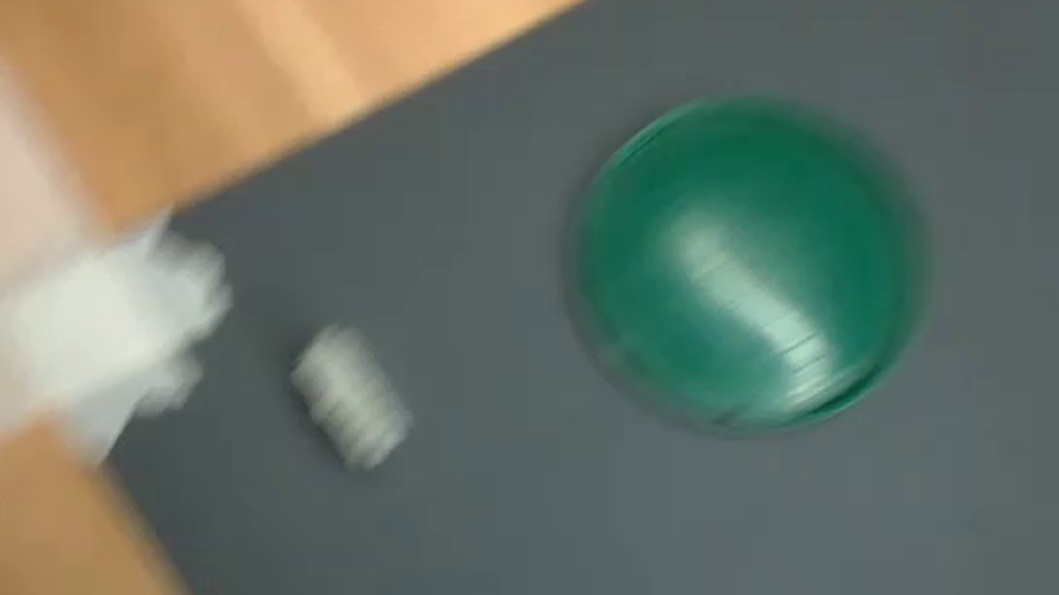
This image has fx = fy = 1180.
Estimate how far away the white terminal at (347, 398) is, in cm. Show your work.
Real size ≈ 2.0 cm
Edges: (313, 420), (386, 375)
Apparent size = √((386 − 313)² + (420 − 375)²) = 86 px
Depth = focal length × real size / apparent size = 1180 × 2.0 / 86 = 27.4 cm
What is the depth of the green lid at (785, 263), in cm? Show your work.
Real size ≈ 9.3 cm
Edges: (572, 263), (923, 263)
Apparent size = 923 − 572 = 351 px
Depth = focal length × real size / apparent size = 1180 × 9.3 / 351 = 31.3 cm
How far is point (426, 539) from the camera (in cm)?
28.5
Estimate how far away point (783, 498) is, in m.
0.30
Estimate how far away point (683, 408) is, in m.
0.30
